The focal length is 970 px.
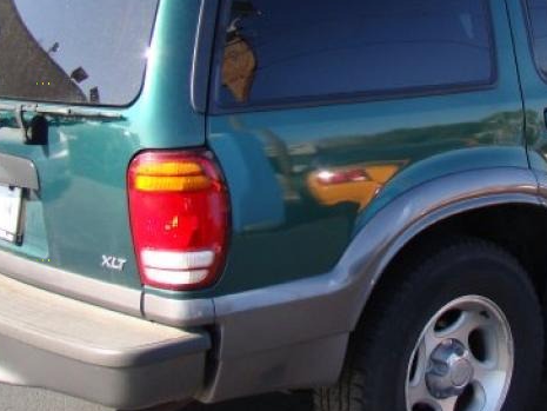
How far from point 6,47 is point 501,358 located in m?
1.92

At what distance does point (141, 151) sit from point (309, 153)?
46 cm

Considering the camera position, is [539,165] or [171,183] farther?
[539,165]

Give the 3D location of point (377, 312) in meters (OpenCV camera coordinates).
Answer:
(0.31, 0.32, 2.95)

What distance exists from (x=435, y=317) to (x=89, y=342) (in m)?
1.04

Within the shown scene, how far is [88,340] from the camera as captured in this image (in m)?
2.70

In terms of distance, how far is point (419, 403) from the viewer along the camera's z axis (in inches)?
125

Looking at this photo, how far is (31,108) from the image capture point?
297 cm

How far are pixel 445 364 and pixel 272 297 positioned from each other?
0.77 m

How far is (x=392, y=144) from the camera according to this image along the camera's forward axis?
2.90 metres

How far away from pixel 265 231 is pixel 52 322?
0.66 m

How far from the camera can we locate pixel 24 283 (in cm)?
315

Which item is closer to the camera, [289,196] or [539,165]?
[289,196]

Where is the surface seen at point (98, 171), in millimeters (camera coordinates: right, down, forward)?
(-476, -97, 2765)

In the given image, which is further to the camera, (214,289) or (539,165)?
(539,165)

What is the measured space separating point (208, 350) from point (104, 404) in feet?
1.04

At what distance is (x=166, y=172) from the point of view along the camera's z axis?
8.52ft

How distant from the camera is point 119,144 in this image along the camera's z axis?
2.69m

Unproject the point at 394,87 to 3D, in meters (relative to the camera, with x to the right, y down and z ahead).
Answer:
(0.37, -0.36, 2.95)

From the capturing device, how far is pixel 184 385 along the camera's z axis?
2.69 meters

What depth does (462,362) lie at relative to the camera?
126 inches
